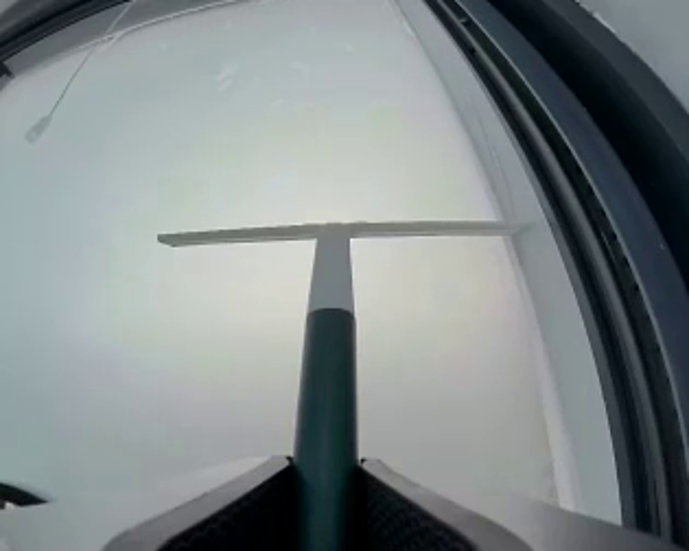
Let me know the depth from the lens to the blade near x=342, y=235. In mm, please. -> 159 mm
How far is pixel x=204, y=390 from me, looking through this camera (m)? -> 0.188 m
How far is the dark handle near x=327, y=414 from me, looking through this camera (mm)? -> 105 mm
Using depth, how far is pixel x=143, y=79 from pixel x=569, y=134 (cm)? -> 46.9 cm
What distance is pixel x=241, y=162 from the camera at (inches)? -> 10.9 in
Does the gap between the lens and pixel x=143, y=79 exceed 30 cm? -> Yes
